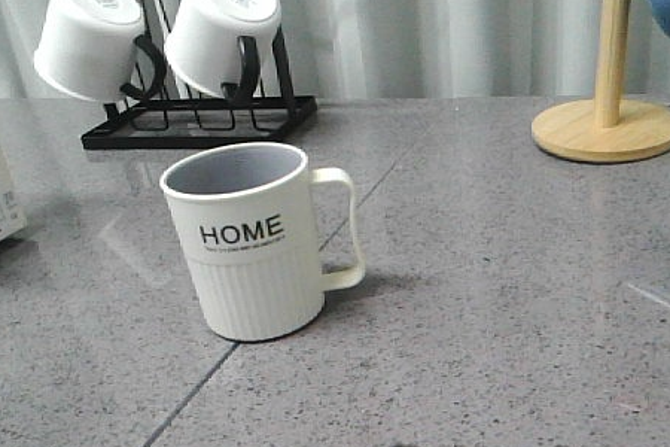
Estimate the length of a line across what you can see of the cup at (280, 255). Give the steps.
Real size: about 11.4 cm
Endpoints: (243, 144), (303, 323)
Apparent size = sqrt((303 - 243)^2 + (323 - 144)^2) = 189 px
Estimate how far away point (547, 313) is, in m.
0.428
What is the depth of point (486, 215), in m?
0.550
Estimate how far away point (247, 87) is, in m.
0.654
